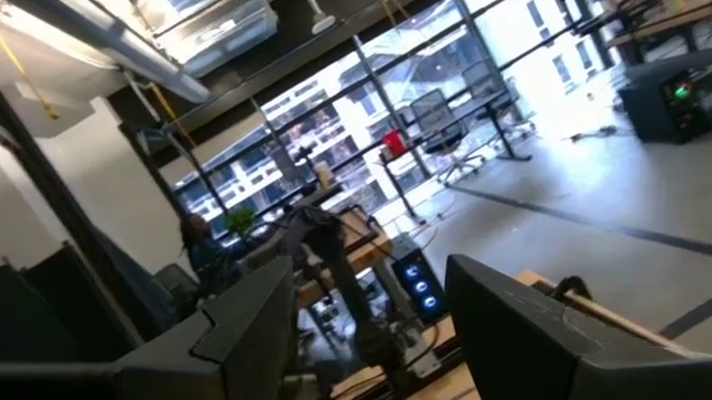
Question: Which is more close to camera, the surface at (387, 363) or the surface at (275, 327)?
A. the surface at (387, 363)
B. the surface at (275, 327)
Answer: B.

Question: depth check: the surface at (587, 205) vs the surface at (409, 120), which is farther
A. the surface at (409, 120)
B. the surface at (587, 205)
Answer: A.

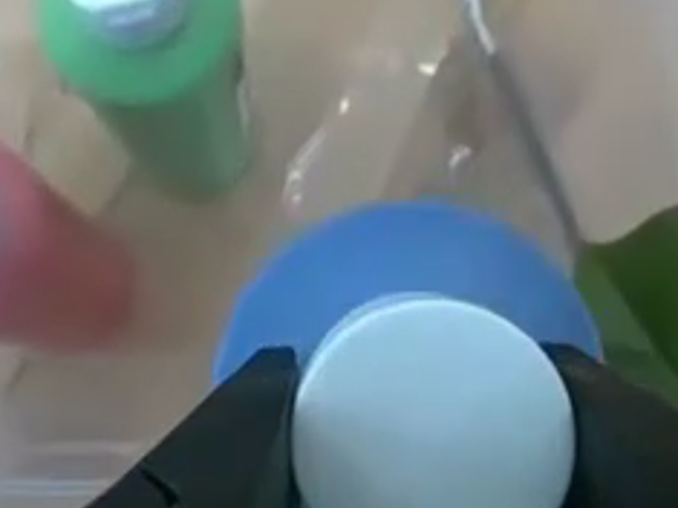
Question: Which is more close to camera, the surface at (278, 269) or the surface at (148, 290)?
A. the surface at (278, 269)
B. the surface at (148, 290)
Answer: A.

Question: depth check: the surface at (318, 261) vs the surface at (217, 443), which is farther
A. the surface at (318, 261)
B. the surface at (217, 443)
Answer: A.

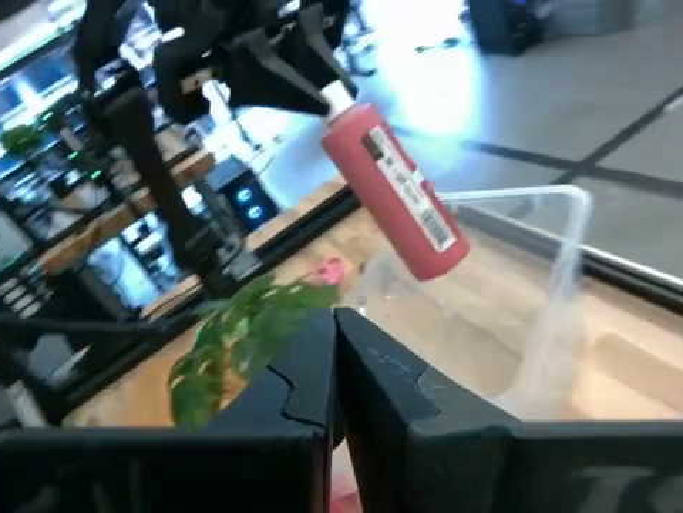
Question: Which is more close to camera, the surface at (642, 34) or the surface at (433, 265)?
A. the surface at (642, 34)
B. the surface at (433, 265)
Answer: B.

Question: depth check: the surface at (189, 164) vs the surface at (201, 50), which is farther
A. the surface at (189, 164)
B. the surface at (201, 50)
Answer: A.

